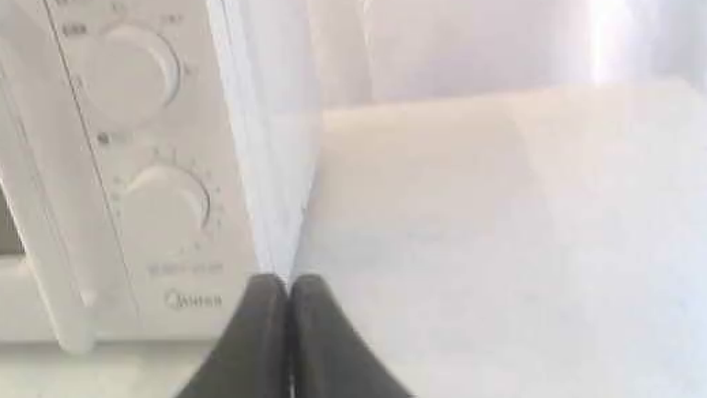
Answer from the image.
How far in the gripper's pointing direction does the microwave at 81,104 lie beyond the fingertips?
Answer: 234 mm along the approach axis.
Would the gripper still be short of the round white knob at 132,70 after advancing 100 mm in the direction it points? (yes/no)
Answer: Yes.
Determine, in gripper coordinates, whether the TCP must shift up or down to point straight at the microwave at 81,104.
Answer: Go down.
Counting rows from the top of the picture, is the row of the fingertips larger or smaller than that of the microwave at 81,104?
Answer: The row number is larger for the fingertips.
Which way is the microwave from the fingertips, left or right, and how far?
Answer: Close to 99 mm to the left.
